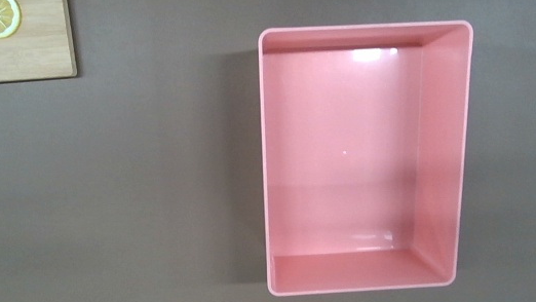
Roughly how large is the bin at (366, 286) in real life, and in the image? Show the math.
Actual span ≈ 32.1 cm
Edges: (365, 25), (374, 288)
Apparent span = sqrt((374 - 365)^2 + (288 - 25)^2) = 263 px
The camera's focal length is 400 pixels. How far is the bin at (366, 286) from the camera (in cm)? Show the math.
Distance = focal length * actual span / apparent span = 400 * 32.1 / 263 = 48.8 cm
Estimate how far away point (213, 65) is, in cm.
53.6
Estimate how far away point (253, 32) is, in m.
0.529
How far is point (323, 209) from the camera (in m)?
0.582
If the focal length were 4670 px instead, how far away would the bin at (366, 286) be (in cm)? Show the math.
Distance = focal length * actual span / apparent span = 4670 * 32.1 / 263 = 570.0 cm
